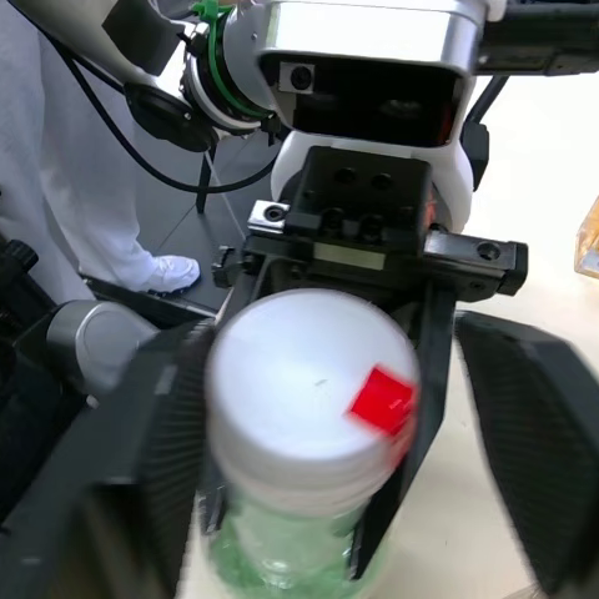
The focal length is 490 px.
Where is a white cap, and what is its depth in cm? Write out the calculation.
Position in the image: (292, 362)
Endpoints: (276, 506), (335, 292)
Size in pixels = √((335 - 276)² + (506 - 292)²) = 222 px
True size ≈ 4.2 cm
Distance from the camera = focal length · true size / size in pixels = 490 · 4.2 / 222 = 9.3 cm
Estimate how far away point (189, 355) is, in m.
0.085
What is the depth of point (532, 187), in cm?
40.8
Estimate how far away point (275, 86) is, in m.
0.104
